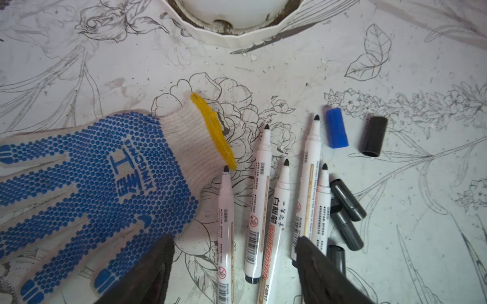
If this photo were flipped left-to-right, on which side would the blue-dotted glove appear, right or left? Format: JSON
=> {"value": "right"}
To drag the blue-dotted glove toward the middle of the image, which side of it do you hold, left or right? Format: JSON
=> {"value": "right"}
